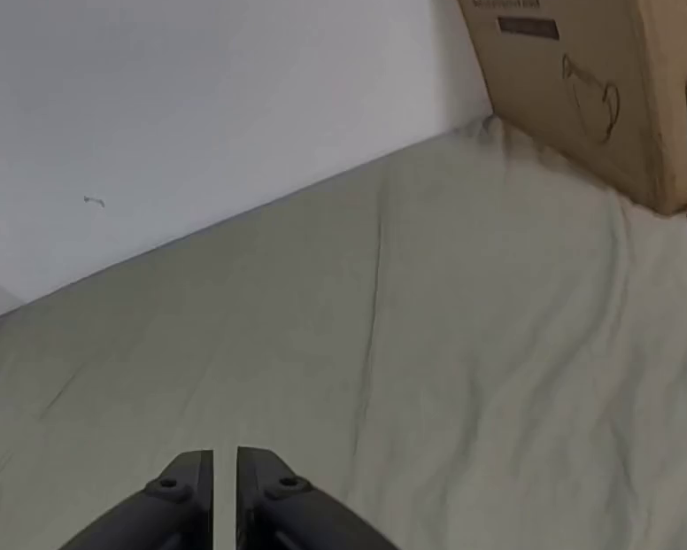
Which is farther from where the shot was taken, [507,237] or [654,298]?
[507,237]

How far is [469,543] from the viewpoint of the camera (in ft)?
1.067

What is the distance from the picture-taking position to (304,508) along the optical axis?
0.082 m

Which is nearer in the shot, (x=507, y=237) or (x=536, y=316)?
(x=536, y=316)

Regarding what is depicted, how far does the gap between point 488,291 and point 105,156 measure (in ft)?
2.859

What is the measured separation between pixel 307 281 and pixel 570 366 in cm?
40.2

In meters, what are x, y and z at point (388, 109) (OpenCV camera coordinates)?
(0.106, -0.353, 1.054)

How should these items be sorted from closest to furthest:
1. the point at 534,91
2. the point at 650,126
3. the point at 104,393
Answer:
the point at 650,126
the point at 104,393
the point at 534,91

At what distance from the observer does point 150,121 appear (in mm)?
992

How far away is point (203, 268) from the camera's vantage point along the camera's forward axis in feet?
2.990

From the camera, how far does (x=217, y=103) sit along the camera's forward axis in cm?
99.6

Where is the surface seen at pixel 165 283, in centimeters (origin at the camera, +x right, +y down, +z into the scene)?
(-33.2, 1.8, 90.3)

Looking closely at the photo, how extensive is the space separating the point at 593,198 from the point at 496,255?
176 millimetres

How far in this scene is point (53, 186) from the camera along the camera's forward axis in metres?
1.024

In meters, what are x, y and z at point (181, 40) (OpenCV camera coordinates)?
(-0.316, -0.488, 0.924)

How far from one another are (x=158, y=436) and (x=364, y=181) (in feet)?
2.125

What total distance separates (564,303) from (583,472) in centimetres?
20.3

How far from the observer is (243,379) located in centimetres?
57.5

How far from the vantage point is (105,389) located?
0.651 meters

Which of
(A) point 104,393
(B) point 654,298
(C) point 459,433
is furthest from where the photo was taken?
(A) point 104,393

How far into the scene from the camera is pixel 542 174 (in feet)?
2.473

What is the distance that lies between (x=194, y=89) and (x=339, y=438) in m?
0.812

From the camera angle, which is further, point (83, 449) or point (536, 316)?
point (83, 449)
